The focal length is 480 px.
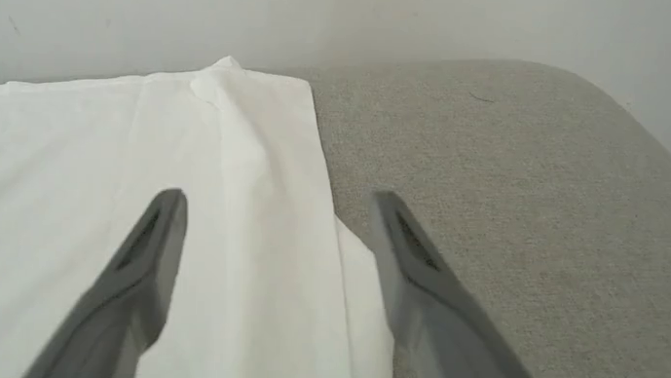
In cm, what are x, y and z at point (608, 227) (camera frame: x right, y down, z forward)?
(14.8, 2.0, 28.2)

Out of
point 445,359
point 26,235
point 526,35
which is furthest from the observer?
point 526,35

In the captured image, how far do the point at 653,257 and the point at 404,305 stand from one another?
241 mm

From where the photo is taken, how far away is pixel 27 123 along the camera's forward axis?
1.022 feet

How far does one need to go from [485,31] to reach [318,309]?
1.419 feet

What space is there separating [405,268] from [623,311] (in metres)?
0.201

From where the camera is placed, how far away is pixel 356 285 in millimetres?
222

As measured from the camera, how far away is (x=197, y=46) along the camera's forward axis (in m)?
0.509

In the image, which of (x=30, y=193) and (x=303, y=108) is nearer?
(x=30, y=193)

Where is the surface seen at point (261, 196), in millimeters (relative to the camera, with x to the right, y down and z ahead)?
(-39, 4, 251)

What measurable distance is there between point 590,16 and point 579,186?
32.6cm

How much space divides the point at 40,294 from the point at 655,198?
0.346 m

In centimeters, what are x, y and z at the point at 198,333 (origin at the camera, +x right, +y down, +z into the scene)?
(-5.9, 6.2, 20.7)

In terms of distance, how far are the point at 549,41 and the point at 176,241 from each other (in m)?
0.562

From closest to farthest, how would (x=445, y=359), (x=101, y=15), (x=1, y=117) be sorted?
1. (x=445, y=359)
2. (x=1, y=117)
3. (x=101, y=15)

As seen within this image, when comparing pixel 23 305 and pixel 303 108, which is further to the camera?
pixel 303 108

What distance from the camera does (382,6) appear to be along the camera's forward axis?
1.650ft

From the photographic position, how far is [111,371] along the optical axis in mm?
72

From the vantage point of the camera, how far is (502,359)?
0.232 ft

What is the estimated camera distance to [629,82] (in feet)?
1.989

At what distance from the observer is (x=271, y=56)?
1.734 ft

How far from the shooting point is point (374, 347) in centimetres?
20.2

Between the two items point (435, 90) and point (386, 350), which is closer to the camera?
point (386, 350)
